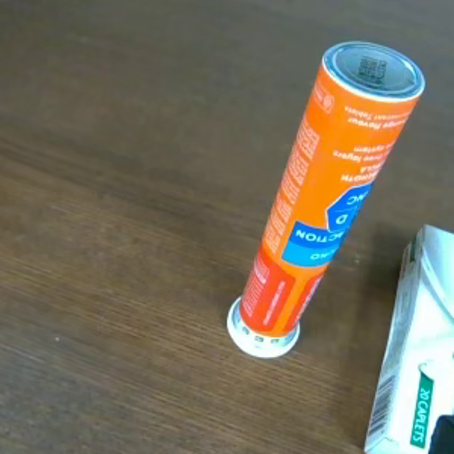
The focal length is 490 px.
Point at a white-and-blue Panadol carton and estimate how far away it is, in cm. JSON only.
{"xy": [451, 363], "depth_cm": 20.7}
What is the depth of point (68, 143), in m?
0.304
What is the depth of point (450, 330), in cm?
21.6
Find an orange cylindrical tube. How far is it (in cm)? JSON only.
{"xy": [370, 82], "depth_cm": 13.0}
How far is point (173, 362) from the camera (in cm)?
22.5
